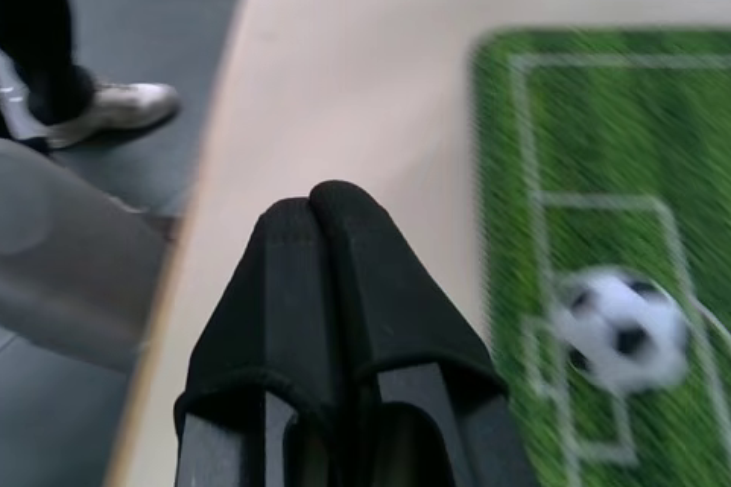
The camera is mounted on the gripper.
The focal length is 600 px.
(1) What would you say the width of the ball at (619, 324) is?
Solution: approx. 2.8 cm
